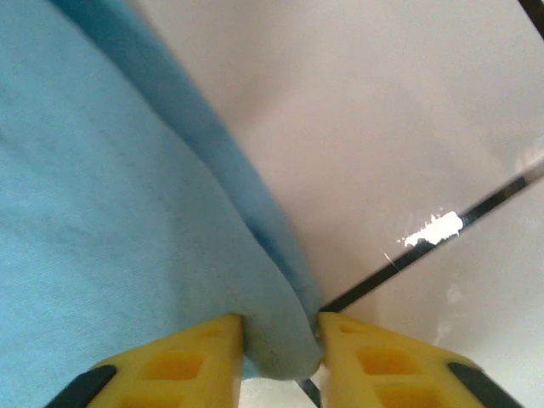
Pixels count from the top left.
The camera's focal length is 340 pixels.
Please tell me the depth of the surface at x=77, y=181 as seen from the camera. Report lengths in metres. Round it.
0.09 metres.
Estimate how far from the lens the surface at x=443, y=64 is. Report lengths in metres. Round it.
0.08 metres.
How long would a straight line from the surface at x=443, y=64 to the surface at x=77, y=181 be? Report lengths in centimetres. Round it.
10 centimetres.
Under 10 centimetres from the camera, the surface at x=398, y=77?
Yes.
